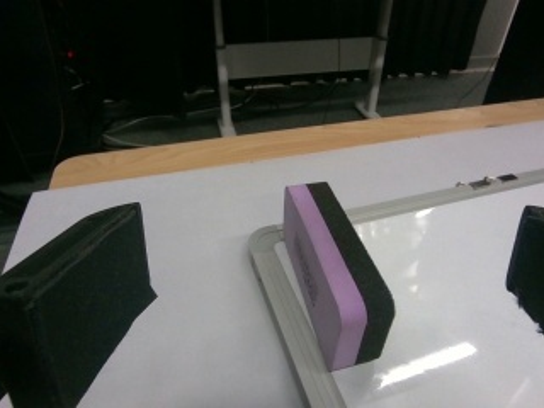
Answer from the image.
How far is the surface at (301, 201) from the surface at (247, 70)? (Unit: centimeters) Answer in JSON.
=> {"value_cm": 165}
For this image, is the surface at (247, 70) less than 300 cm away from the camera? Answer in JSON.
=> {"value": true}
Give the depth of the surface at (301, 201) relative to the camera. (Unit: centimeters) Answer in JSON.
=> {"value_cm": 22}
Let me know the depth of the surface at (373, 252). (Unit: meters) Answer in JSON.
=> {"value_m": 0.26}
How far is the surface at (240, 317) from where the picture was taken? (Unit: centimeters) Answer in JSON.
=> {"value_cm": 23}
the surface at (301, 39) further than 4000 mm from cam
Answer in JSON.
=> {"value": false}
